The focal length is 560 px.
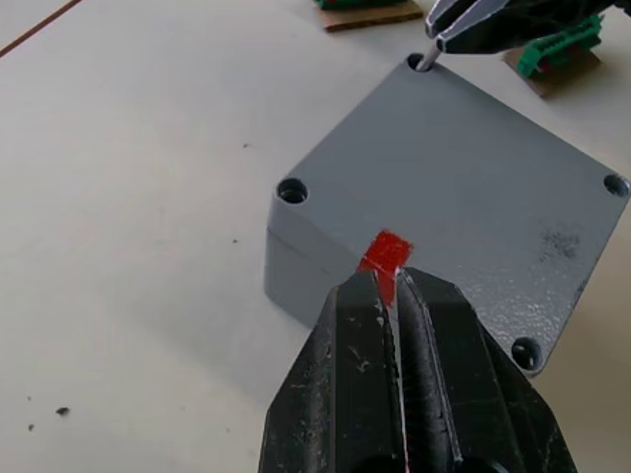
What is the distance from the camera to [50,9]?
234 mm

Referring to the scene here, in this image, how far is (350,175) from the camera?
0.471 feet

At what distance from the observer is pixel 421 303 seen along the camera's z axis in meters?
0.08

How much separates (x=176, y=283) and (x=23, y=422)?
0.187 feet

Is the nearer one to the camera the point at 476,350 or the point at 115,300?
the point at 476,350

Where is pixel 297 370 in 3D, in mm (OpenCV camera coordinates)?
(-2, 17, 73)

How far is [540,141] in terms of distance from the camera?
0.16 m

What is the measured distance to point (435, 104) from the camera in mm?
159

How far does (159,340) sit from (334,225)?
0.07 m

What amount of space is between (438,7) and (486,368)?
0.13 meters

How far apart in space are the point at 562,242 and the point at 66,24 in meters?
0.21

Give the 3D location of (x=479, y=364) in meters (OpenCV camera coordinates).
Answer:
(0.020, 0.016, 0.068)

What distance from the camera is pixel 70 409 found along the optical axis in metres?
0.16

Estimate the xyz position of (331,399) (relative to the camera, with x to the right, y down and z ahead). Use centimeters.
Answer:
(0.2, 1.9, 6.4)

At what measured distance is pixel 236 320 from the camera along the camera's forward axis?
0.18 metres

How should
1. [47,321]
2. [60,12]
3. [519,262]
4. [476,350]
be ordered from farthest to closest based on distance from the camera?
[60,12] > [47,321] > [519,262] > [476,350]

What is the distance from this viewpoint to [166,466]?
0.501 ft

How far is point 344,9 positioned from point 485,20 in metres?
0.12

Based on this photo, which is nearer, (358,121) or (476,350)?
(476,350)

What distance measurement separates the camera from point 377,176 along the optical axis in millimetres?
145

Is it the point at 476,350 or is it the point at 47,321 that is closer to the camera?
the point at 476,350

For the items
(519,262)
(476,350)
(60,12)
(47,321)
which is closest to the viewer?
(476,350)

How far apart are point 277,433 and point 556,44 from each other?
238 millimetres
